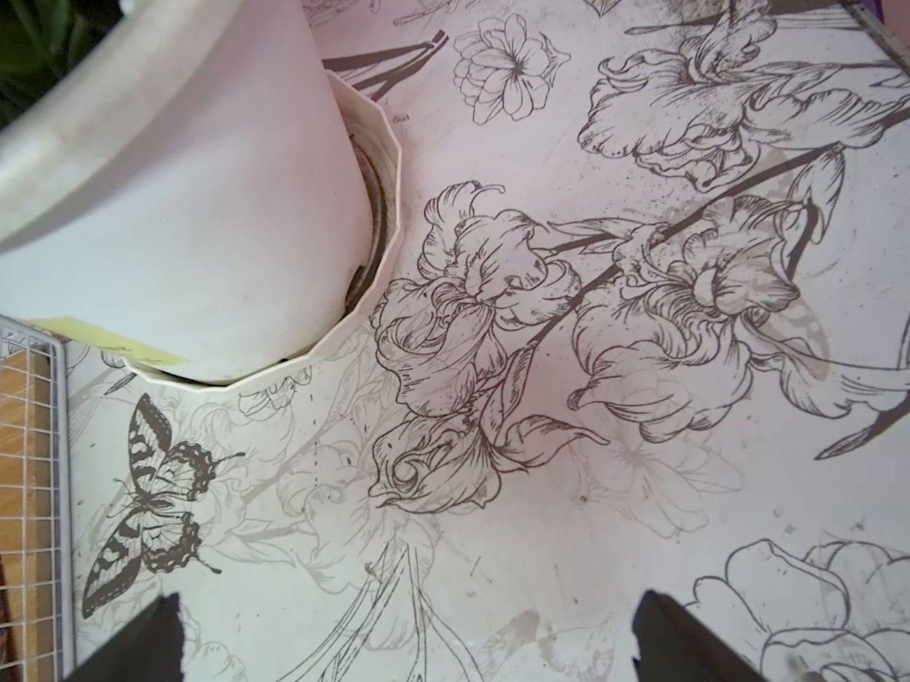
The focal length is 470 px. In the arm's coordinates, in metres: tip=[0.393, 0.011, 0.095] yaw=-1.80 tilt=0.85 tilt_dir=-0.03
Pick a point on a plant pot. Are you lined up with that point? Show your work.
Plant pot: at (156, 237)
Spot straight below the gripper: (462, 593)
Offset right in the picture ≈ -0.062 m
Offset up in the picture ≈ 0.081 m
Picture right, in the arm's axes = (cos(yaw), sin(yaw)) = (cos(-1.80), sin(-1.80)) = (-0.227, -0.974)
Picture up, in the arm's axes = (-sin(yaw), cos(yaw)) = (0.974, -0.227)
Move = offset right × picture right + offset up × picture up = -0.062 × (-0.227, -0.974) + 0.081 × (0.974, -0.227) = (0.093, 0.042) m
New position = tip + move = (0.393, 0.011) + (0.093, 0.042) = (0.486, 0.053) m
Length of the move = √(0.093² + 0.042²) = 0.102 m
Lined up (within 0.02 m)? 0.102 ≥ 0.02, so no
